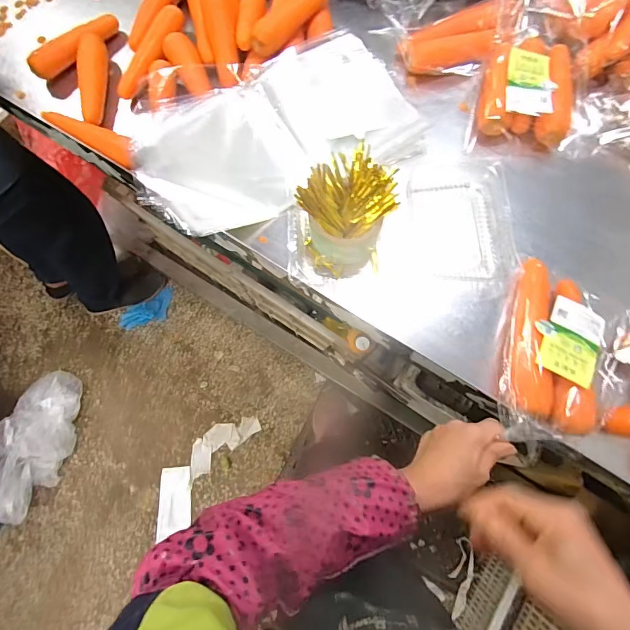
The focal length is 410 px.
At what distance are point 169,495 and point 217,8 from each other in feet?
4.090

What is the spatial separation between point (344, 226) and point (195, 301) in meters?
1.019

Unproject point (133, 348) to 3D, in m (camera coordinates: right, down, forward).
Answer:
(-0.620, 0.114, 1.404)

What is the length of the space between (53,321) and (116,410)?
0.385 metres

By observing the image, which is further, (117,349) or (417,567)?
(117,349)

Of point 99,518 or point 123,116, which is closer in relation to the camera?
point 123,116

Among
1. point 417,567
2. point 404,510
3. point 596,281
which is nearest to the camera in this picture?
point 404,510

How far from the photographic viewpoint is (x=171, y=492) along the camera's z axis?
4.180ft

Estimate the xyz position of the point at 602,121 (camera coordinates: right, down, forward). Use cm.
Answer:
(41.9, -28.2, 58.8)

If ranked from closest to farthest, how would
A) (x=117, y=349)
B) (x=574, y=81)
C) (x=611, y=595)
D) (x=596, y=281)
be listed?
(x=611, y=595) < (x=596, y=281) < (x=574, y=81) < (x=117, y=349)

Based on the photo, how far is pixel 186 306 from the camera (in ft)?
4.722

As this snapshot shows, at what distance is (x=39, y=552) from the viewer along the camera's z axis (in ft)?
4.015

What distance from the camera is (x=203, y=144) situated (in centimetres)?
57.7

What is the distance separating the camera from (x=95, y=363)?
4.535 ft

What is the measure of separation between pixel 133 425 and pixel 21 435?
298 mm

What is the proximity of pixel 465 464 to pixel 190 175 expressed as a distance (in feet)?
1.666

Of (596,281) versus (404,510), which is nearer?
(404,510)

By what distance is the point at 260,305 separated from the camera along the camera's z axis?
1.284 meters

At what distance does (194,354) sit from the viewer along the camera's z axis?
140.8 centimetres

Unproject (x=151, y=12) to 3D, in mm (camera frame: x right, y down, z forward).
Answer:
(-266, -493, 654)

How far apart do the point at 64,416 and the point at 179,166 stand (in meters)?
1.041

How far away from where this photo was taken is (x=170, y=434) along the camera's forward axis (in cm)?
132.5

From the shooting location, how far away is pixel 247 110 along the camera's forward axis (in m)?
0.580
